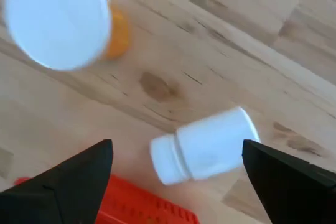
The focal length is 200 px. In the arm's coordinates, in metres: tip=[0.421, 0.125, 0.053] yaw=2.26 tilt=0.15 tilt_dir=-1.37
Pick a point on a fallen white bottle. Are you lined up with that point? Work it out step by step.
Fallen white bottle: at (205, 152)
Where the gripper would land: (183, 125)
Gap right in the picture ≈ 0.015 m
Gap up in the picture ≈ -0.015 m
Picture right, in the arm's axes = (cos(yaw), sin(yaw)) = (cos(2.26), sin(2.26)) = (-0.636, 0.772)
Picture up, in the arm's axes = (-sin(yaw), cos(yaw)) = (-0.772, -0.636)
Move = gap right * picture right + gap up * picture up = 0.015 * (-0.636, 0.772) + (-0.015) * (-0.772, -0.636) = (0.002, 0.021) m
New position = tip + move = (0.421, 0.125) + (0.002, 0.021) = (0.423, 0.146) m
Length of the move = sqrt(0.002^2 + 0.021^2) = 0.021 m
Lined up (within 0.02 m)? 0.021 >= 0.02, so no
